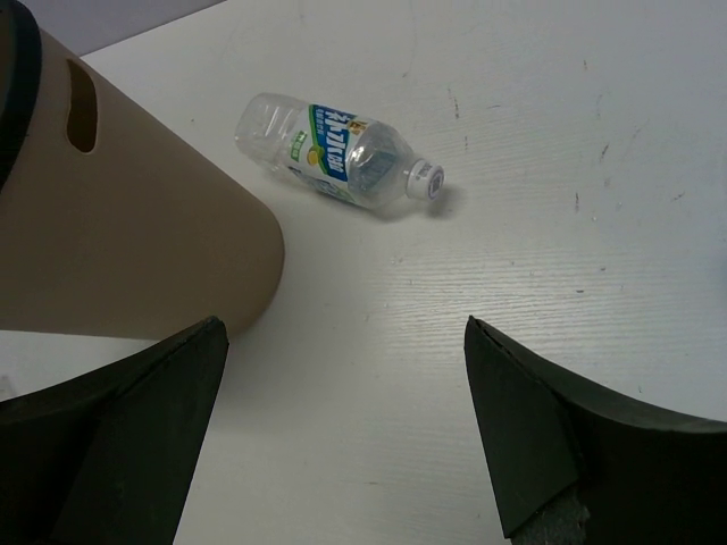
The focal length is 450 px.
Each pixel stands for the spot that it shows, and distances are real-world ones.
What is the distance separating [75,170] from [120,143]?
0.04m

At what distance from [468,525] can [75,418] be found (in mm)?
304

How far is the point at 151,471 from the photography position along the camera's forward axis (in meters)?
0.10

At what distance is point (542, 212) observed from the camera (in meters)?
0.34

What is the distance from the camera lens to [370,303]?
378 mm

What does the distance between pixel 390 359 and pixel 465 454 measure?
0.296 feet

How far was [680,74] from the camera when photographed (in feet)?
1.07

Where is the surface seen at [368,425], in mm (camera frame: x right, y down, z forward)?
(4, 116, 353)

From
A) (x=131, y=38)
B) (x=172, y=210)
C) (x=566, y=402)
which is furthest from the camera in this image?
(x=131, y=38)

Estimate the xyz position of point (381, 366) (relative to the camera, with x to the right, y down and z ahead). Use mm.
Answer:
(14, 70, 361)

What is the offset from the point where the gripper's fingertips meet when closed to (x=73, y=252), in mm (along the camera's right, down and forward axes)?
(-151, -31, 89)

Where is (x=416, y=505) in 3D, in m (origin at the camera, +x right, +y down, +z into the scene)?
(0.038, 0.166, 0.324)

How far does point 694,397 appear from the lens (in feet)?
0.91

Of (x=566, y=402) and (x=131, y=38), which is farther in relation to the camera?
(x=131, y=38)

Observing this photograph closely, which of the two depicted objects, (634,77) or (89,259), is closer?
(89,259)

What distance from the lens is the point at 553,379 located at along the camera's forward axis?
0.302 ft

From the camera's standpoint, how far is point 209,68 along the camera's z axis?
0.54 metres

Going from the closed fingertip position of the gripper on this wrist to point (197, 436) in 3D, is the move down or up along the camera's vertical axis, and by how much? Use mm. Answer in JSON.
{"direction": "down", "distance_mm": 28}

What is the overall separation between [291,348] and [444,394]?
0.14 m

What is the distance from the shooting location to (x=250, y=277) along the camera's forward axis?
0.38 meters

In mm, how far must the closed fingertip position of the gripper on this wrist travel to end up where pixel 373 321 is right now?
225

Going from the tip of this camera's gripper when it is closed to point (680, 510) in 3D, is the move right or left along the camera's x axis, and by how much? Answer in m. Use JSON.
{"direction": "right", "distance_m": 0.044}

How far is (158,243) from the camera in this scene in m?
0.28

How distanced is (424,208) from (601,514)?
0.33 m

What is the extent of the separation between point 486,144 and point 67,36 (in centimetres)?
62.8

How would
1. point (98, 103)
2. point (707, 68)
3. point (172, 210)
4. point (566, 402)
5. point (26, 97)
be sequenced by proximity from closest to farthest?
point (566, 402) → point (26, 97) → point (98, 103) → point (172, 210) → point (707, 68)

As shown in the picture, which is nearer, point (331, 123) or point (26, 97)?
point (26, 97)
